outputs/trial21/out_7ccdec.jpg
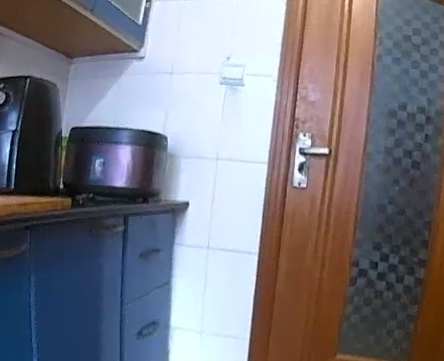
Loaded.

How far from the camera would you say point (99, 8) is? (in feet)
3.8 ft
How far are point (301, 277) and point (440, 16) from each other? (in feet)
3.5 ft
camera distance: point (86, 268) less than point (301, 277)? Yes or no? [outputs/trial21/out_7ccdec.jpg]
yes
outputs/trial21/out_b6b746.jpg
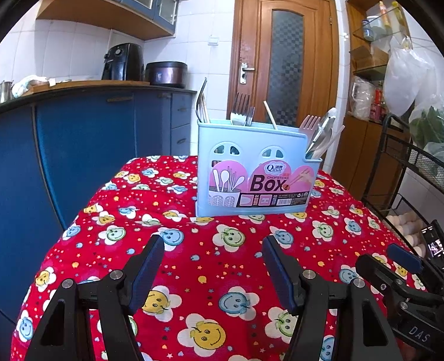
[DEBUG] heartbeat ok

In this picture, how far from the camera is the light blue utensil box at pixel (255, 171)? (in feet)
0.8 ft
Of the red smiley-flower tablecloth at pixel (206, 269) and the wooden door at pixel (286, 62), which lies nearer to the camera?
the red smiley-flower tablecloth
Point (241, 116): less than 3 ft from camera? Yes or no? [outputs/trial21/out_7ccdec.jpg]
no
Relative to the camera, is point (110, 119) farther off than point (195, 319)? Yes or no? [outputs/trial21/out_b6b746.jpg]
yes
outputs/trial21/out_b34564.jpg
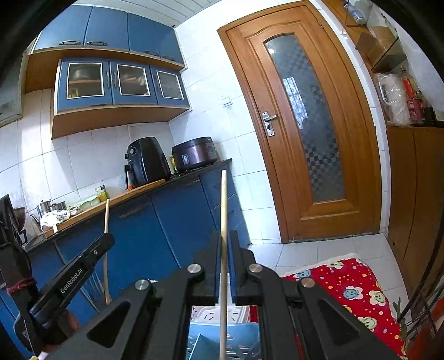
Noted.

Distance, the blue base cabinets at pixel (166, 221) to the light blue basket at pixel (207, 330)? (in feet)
2.3 ft
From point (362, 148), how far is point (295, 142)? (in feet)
1.6 ft
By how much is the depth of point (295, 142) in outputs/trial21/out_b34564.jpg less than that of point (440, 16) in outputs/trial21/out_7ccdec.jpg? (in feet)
0.8 ft
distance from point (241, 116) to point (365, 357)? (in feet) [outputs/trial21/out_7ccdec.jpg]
3.0 ft
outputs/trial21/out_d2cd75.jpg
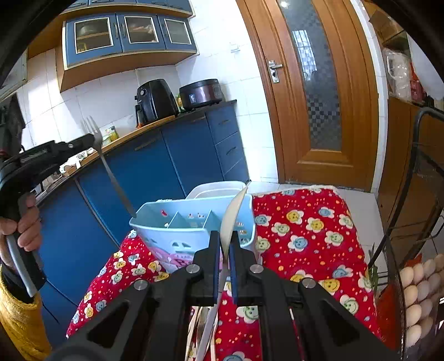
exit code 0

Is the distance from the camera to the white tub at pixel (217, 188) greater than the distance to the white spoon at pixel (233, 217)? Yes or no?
yes
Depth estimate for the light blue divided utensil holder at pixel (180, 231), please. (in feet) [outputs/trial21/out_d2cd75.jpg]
0.7 ft
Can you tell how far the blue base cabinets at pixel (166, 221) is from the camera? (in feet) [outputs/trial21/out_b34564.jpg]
2.5 ft
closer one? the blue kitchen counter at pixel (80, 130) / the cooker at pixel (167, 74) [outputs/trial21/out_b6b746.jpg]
the blue kitchen counter
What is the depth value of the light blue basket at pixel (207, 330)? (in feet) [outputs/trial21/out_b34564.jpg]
0.4 ft
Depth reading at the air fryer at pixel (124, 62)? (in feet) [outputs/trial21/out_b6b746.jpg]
2.4 ft
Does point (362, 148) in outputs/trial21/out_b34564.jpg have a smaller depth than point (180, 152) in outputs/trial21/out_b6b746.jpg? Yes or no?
yes
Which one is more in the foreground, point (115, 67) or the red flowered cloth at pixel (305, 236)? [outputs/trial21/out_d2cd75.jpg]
the red flowered cloth at pixel (305, 236)
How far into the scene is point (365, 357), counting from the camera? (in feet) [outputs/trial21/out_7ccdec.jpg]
4.3 ft
